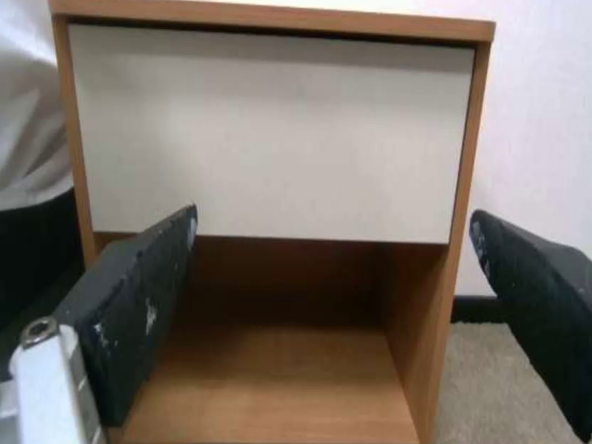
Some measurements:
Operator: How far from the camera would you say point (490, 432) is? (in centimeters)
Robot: Maybe 58.9 centimeters.
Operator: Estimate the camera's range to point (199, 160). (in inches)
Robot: I'd say 12.8 inches.
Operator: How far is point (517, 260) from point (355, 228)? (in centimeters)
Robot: Close to 25.1 centimeters.
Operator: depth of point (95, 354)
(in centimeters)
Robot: It's about 7.6 centimeters away.
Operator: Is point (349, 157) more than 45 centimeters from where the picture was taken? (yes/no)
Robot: no
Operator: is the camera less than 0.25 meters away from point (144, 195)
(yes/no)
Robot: no
